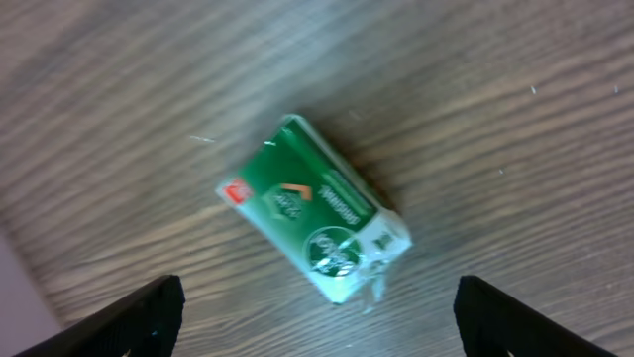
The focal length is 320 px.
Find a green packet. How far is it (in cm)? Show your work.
Position in the image: (302, 196)
Endpoints: (257, 153), (382, 273)
Size in the image = sqrt((382 - 257)^2 + (273 - 153)^2) = 173 px
Actual size: about 8.6 cm
Distance = focal length * actual size / size in the image = 320 * 8.6 / 173 = 15.9 cm
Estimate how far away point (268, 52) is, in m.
0.166
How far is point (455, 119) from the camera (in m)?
0.170
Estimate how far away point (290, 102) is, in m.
0.172
